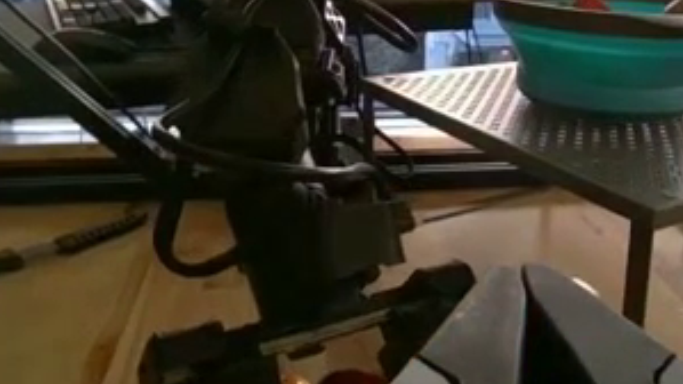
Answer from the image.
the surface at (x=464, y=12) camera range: 116.7 centimetres.
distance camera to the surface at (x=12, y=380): 47.8 centimetres.
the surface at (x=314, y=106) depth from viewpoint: 40.2 centimetres.
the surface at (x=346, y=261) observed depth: 35.3 centimetres.
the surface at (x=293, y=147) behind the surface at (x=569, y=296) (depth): 26.7 centimetres.
